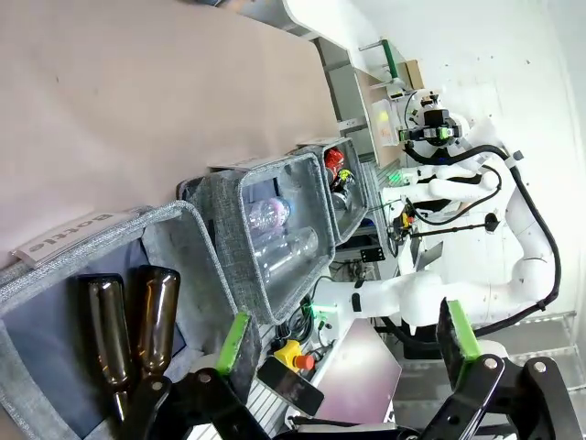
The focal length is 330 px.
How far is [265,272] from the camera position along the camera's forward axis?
607mm

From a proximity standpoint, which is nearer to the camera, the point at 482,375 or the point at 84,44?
the point at 482,375

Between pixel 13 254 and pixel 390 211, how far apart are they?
6.848ft

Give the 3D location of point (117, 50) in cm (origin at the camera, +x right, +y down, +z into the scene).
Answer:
(-24.3, -24.1, 37.1)

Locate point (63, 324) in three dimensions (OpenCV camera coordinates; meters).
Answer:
(-0.239, 0.103, 0.278)

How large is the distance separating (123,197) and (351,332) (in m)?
0.98

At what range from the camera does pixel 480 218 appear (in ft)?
8.04

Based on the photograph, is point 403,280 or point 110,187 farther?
point 403,280

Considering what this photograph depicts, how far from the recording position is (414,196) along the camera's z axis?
2.02 meters

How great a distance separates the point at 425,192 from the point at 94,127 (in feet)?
6.40

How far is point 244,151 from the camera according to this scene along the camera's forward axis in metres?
0.61

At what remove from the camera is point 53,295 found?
27.4cm

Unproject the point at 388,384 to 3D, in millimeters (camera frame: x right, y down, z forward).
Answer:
(394, 656, 1226)

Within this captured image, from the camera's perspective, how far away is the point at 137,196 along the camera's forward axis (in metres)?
0.40

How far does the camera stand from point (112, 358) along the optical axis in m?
0.28

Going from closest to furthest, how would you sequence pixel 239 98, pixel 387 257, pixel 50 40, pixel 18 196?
pixel 18 196 → pixel 50 40 → pixel 239 98 → pixel 387 257

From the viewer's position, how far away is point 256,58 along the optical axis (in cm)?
68.0

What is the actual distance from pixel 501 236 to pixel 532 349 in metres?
1.42

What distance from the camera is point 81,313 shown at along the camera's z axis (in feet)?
0.98

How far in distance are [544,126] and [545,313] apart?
87.41 inches

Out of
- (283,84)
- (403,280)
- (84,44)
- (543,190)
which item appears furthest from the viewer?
(543,190)

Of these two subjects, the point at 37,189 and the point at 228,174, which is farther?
the point at 228,174

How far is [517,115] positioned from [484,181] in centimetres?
185.8
